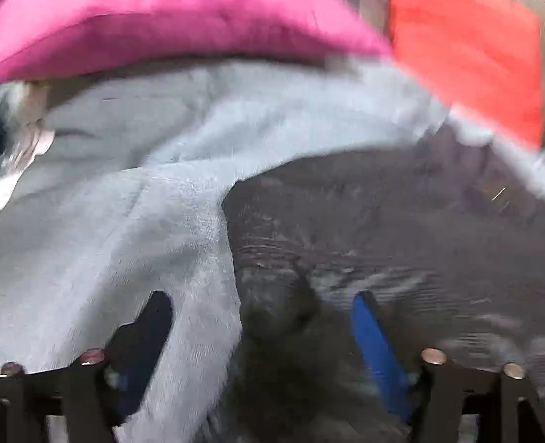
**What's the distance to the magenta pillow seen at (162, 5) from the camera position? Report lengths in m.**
0.17

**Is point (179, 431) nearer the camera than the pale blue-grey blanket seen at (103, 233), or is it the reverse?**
point (179, 431)

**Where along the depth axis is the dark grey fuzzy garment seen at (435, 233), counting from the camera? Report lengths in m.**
0.20

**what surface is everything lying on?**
a pale blue-grey cloth, like a bedsheet

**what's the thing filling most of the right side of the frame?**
dark grey or black crumpled fabric

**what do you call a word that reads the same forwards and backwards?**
a palindrome

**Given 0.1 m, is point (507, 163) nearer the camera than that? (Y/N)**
N

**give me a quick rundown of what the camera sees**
A dark piece of fabric lies crumpled on a pale blue-grey cloth. There's something bright pink and soft-looking along the top left and a blurry orange-red item at the top right. Two dark gripper fingers poke in from the bottom edge.

